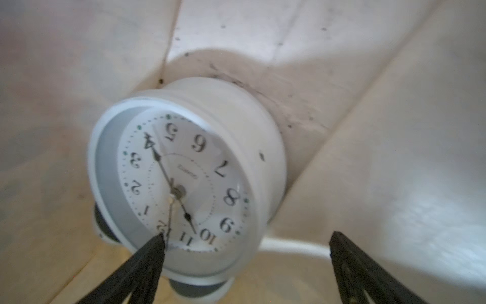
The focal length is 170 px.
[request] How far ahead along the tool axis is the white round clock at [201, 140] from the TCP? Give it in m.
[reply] About 0.023 meters, forward only.
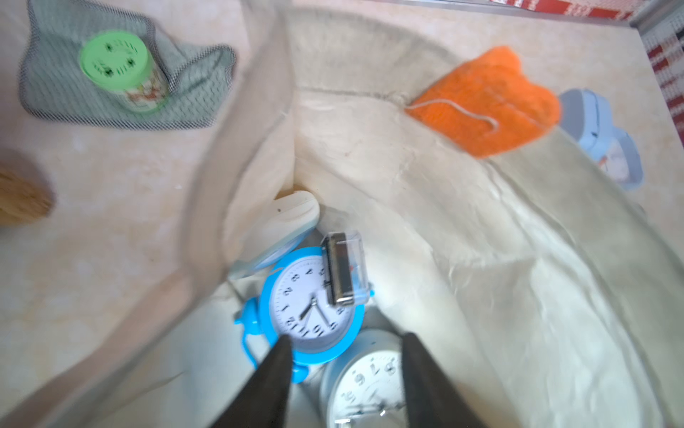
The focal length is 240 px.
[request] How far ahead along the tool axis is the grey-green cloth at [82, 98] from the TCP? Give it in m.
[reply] About 0.264 meters, forward only.
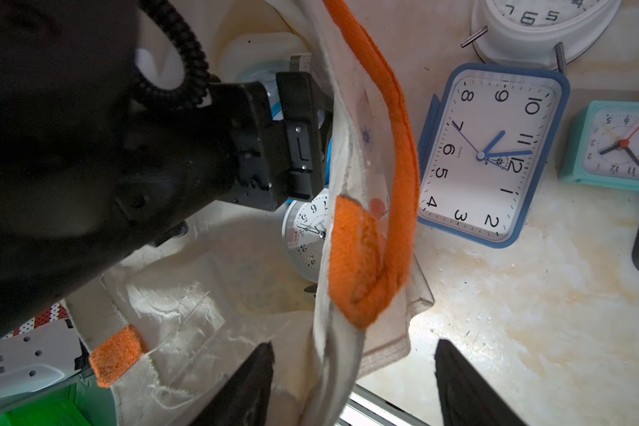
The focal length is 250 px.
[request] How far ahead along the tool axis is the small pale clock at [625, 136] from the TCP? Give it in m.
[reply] About 0.150 meters, forward only.
